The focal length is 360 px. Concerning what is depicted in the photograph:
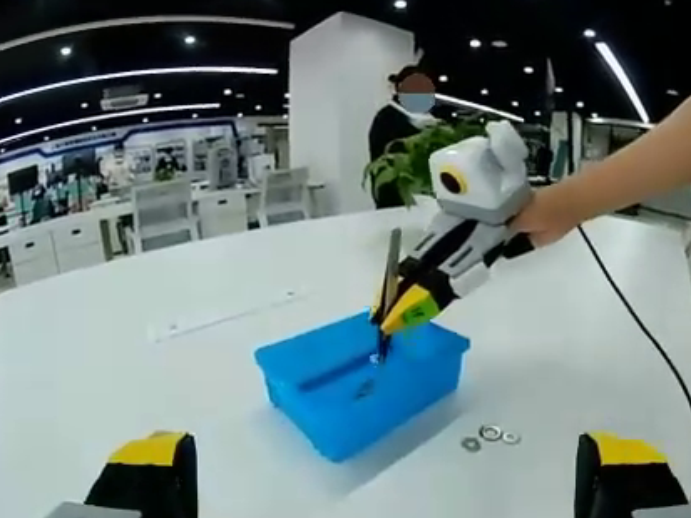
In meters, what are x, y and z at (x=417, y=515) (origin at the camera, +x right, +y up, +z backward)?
(0.043, -0.167, -0.182)

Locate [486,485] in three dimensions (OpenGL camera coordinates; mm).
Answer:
(96, -160, -197)

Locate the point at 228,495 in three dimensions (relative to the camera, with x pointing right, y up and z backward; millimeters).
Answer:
(-89, -166, -201)

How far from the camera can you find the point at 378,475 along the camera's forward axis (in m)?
0.220

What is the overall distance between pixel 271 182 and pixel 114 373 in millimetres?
2686

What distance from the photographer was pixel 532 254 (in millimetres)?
755

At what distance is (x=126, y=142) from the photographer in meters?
4.824

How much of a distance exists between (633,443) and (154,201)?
8.530ft

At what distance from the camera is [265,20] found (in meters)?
3.274

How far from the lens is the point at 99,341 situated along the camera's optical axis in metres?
0.417

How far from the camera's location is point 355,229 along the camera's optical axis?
1.072m

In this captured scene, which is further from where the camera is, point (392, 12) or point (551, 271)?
point (392, 12)

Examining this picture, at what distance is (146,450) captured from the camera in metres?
0.080

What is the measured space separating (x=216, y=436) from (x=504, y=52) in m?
4.971

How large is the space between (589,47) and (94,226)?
5.341 m

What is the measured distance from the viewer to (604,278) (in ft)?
1.921

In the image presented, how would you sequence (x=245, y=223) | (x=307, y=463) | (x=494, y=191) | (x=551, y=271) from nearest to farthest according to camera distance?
1. (x=307, y=463)
2. (x=494, y=191)
3. (x=551, y=271)
4. (x=245, y=223)

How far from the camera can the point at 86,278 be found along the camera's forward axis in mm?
724

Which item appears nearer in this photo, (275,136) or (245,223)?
(245,223)

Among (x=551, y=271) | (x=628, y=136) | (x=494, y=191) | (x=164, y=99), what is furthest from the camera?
(x=164, y=99)

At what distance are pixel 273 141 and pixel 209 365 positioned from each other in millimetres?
6069

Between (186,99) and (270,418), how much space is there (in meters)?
6.126

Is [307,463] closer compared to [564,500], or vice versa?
[564,500]
